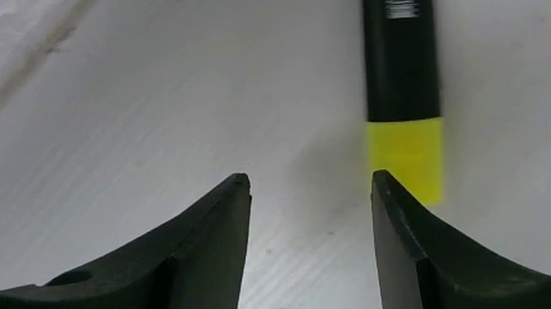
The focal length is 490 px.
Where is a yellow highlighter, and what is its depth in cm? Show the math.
Location: (402, 66)
Endpoints: (365, 57), (435, 54)
Span in pixels = √((435 - 365)² + (57 - 54)²) = 70 px
True span ≈ 2.4 cm
Depth = focal length · true span / span in pixels = 490 · 2.4 / 70 = 16.8 cm
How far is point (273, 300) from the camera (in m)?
0.20
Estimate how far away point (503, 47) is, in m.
0.18
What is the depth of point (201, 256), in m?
0.10
